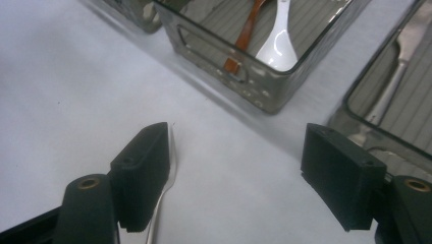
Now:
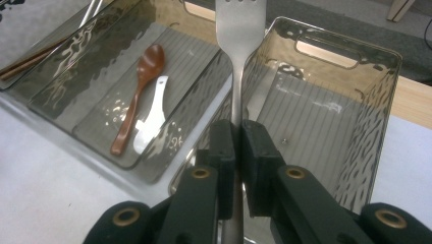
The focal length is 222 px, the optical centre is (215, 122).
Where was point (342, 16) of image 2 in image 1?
out of view
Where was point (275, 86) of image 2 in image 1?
out of view
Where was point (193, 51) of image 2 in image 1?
out of view
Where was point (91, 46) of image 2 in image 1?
out of view
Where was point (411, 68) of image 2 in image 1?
out of view
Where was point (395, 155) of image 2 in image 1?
out of view
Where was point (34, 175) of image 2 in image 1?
[134, 88]
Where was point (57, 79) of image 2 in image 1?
out of view
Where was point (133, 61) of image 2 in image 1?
out of view
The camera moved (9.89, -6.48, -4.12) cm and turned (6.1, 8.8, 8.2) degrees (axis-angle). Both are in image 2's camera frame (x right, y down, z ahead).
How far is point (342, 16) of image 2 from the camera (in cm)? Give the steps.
In image 1: out of view, so can't triangulate
Depth by eye ≈ 131.8 cm
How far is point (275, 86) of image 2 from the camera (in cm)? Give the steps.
In image 1: out of view, so can't triangulate
Depth by eye ≈ 32.7 cm
